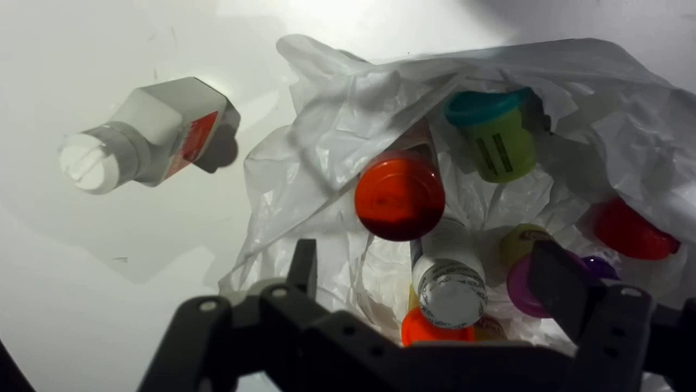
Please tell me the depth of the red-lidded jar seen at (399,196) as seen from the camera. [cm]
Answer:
18.9
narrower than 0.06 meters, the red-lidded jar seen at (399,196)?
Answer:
yes
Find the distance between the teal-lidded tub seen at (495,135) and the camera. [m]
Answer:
0.239
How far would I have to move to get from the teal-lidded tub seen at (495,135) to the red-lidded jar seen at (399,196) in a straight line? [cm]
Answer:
8.9
